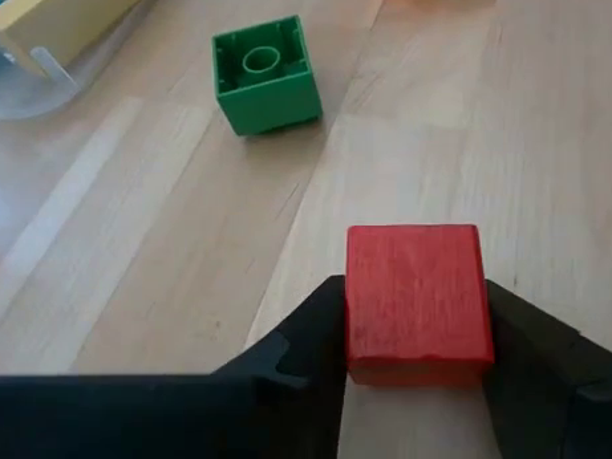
Input: To tow the red cube at pixel (414,300) further from the centre of the photo, which side of it should the rope be tied to, right or left?
A. right B. left
Output: A.
Input: To bring the green one-stud block at pixel (264,74) horizontally closer to the red cube at pixel (414,300), is moving it leftward in the image the wrong way?
A. no B. yes
Output: B.
